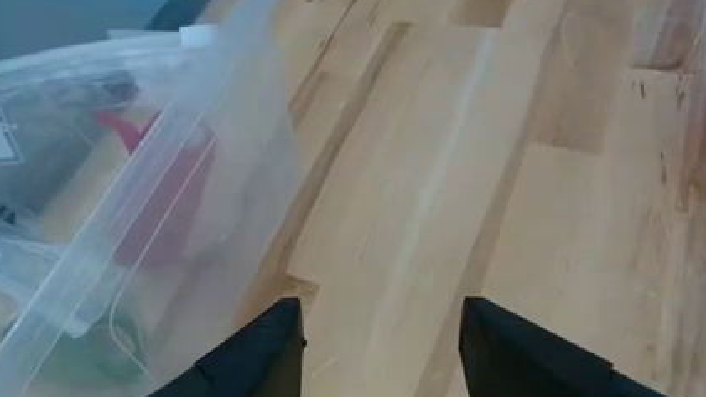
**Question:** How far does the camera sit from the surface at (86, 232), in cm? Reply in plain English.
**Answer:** The image puts the surface at (86, 232) at a depth of 18.8 cm.

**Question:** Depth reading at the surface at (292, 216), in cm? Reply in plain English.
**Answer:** The surface at (292, 216) sits 37.4 cm from the camera.

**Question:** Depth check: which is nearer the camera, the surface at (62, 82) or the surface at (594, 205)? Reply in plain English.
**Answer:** Looking at the surface at (62, 82) and the surface at (594, 205), what sits nearer the lens is the surface at (62, 82).

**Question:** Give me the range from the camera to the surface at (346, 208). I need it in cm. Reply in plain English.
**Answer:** Along the camera's viewing axis, the surface at (346, 208) is 37.1 cm out.

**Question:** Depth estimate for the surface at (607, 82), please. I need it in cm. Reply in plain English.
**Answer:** The camera is separated from the surface at (607, 82) by 39.9 cm.

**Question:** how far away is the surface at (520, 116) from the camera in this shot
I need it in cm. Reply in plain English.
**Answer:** The estimated depth of the surface at (520, 116) from the camera is 39.3 cm.

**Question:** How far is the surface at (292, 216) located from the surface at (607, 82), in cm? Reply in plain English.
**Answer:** The actual distance between the surface at (292, 216) and the surface at (607, 82) is close to 24.2 cm.

